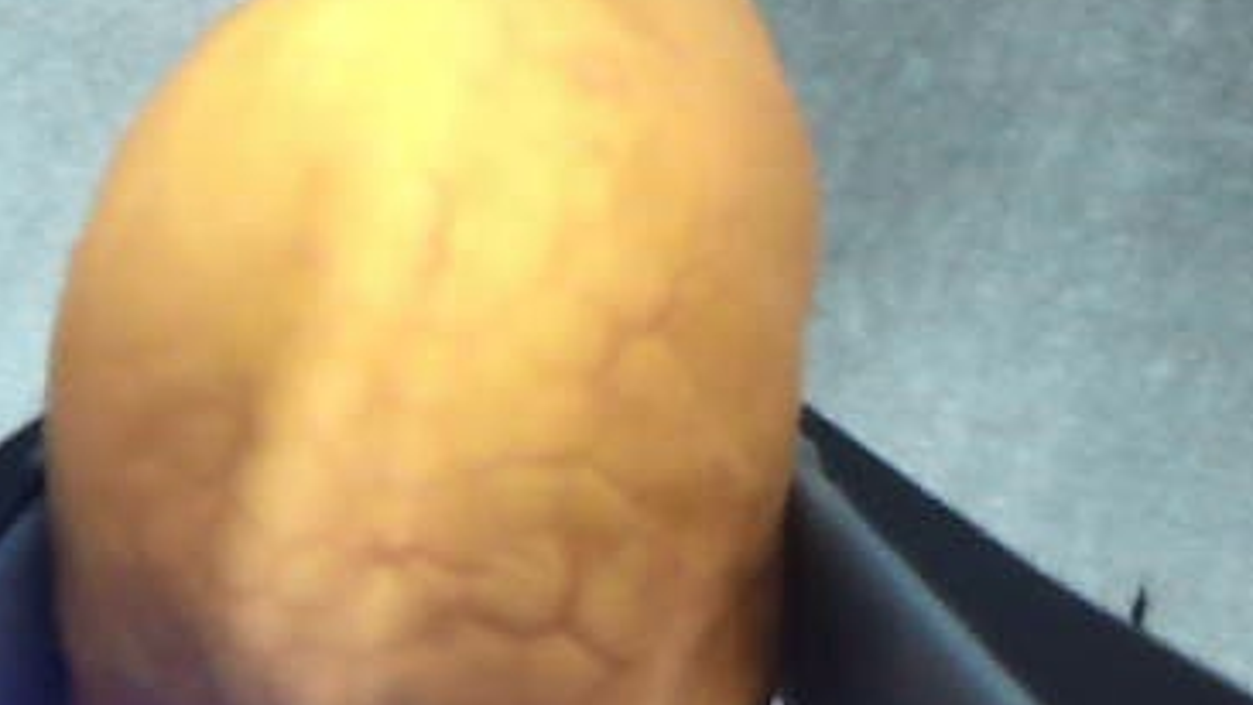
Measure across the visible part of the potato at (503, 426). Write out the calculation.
True span ≈ 5.0 cm
Edge pixels: (46, 426), (795, 426)
Span in the image = 795 - 46 = 749 px
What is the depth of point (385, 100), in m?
0.093
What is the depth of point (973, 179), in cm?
22.6
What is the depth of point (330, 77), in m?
0.095
